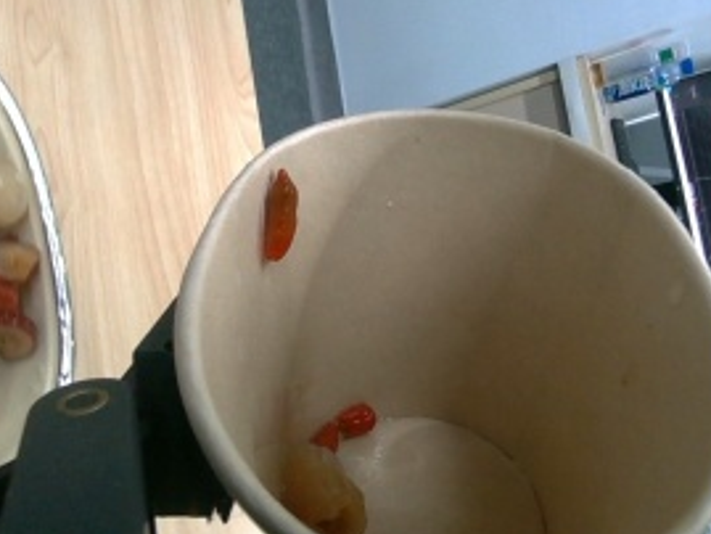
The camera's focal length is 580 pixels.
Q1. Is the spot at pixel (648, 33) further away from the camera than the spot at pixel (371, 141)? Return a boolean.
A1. True

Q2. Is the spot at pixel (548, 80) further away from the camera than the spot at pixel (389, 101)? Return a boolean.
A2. False

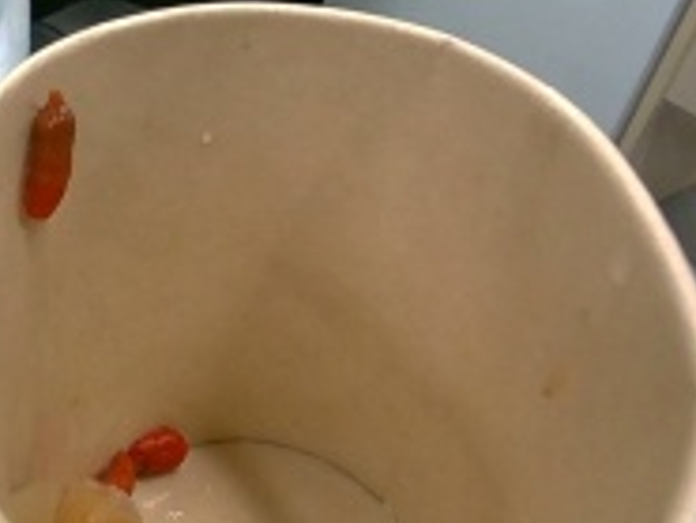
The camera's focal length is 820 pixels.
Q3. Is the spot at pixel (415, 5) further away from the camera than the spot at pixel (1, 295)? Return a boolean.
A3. True

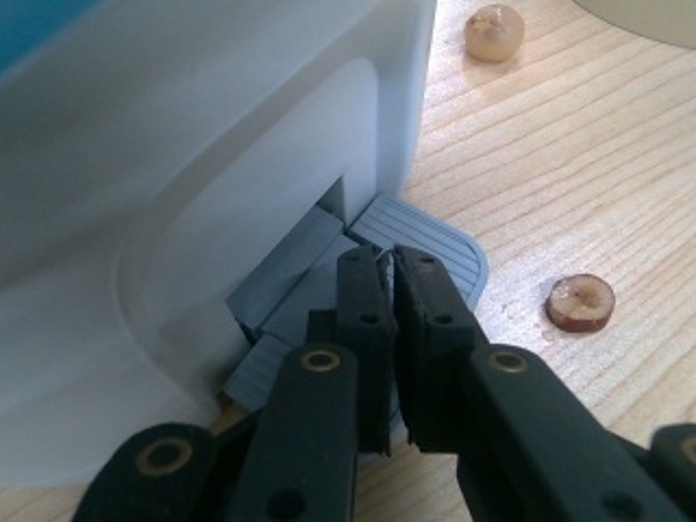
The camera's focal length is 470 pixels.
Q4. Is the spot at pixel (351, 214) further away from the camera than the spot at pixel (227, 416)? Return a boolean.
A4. True

